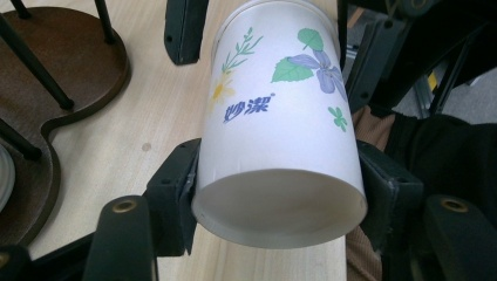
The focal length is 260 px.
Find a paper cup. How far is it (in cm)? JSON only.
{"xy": [280, 200], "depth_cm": 6.7}
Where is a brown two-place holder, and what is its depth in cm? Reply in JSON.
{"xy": [77, 49], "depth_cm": 19.0}
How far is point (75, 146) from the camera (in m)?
0.168
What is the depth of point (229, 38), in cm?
9.6
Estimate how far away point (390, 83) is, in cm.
41.5
